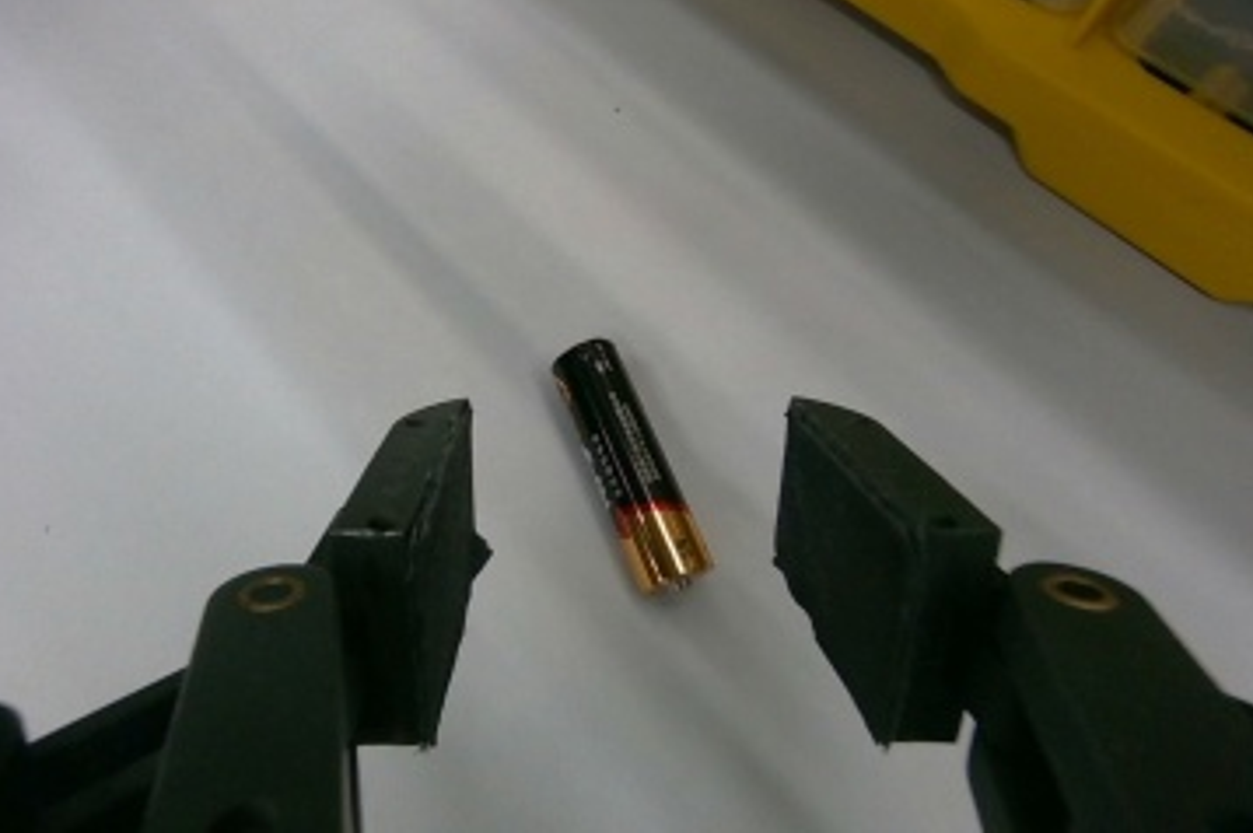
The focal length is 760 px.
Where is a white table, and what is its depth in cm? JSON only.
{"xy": [89, 257], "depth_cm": 17.7}
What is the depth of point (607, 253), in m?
0.175
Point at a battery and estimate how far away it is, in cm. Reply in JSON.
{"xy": [631, 467], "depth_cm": 14.4}
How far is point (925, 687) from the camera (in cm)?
7.3
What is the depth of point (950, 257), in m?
0.173
